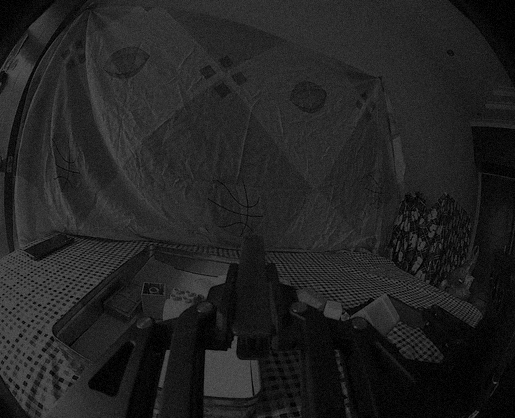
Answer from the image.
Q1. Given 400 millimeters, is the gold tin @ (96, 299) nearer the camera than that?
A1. Yes.

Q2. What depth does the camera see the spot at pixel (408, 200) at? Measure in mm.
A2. Approx. 770 millimeters.

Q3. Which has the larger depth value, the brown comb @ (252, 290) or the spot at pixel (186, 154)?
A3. The spot at pixel (186, 154).

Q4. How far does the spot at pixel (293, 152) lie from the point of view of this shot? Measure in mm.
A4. Approx. 532 millimeters.

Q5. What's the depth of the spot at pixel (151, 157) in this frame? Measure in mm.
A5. Approx. 419 millimeters.

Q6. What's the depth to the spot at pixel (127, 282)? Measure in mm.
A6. Approx. 257 millimeters.

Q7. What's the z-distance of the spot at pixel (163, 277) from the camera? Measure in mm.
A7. Approx. 318 millimeters.

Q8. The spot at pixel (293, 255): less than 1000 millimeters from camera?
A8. Yes.

